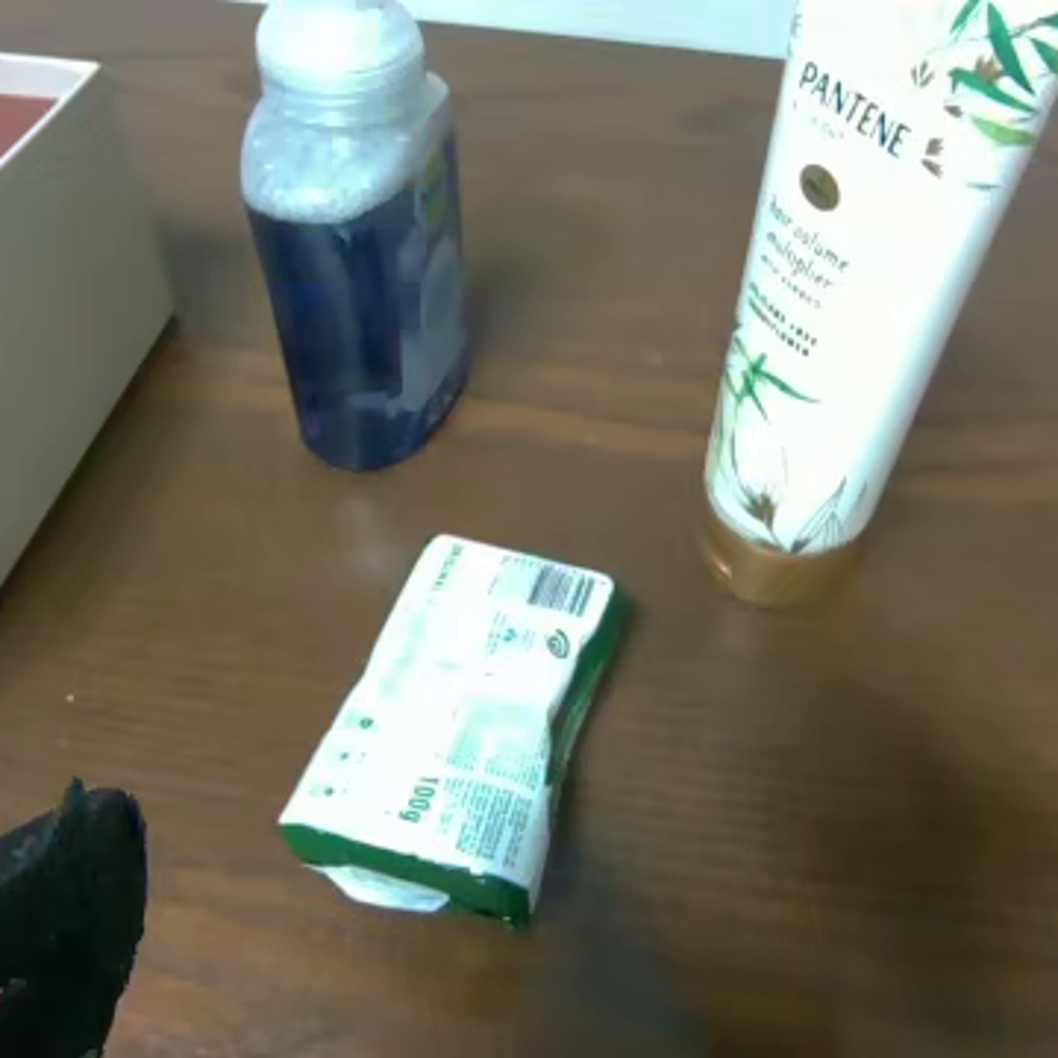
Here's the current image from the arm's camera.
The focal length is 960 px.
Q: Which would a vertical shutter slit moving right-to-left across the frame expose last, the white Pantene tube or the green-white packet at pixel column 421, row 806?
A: The green-white packet.
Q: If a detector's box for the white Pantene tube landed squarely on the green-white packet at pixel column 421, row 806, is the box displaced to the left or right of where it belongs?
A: Left.
